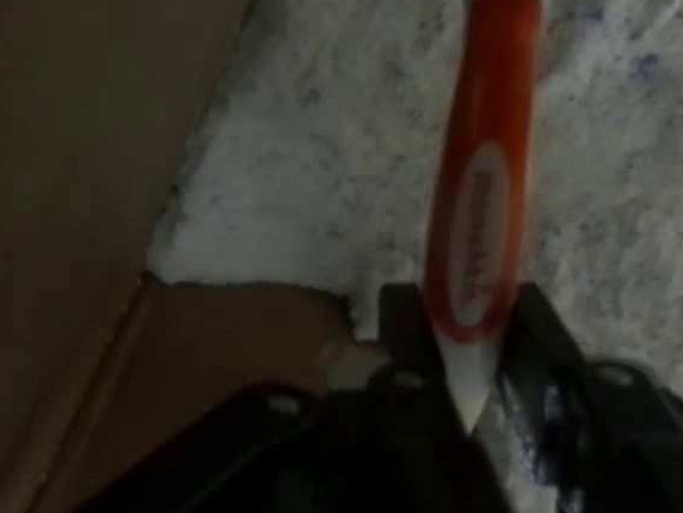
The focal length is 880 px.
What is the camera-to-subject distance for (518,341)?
0.149 metres

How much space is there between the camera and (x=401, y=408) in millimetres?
119

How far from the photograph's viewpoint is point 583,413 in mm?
122

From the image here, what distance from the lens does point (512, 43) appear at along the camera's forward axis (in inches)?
6.09

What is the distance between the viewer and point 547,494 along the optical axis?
0.190 metres
